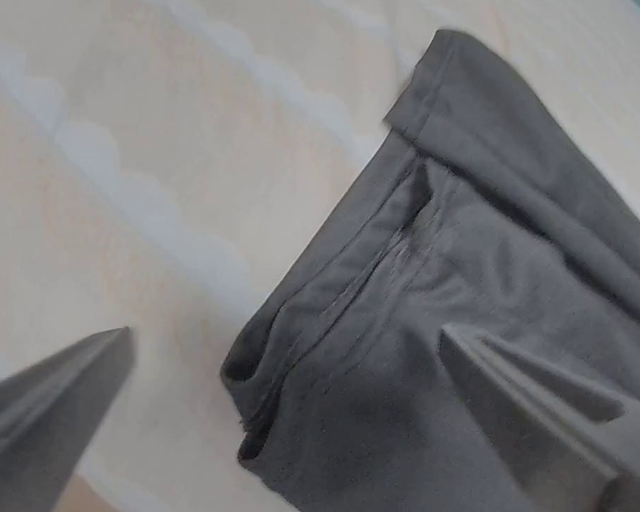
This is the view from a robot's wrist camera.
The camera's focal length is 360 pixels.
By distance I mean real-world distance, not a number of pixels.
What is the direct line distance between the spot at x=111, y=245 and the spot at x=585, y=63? Approximately 43.0 centimetres
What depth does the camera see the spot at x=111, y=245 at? Approximately 10.3 centimetres
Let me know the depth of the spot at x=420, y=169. Approximately 15.1 centimetres
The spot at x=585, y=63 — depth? Approximately 29.1 centimetres
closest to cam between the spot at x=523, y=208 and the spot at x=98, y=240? The spot at x=98, y=240
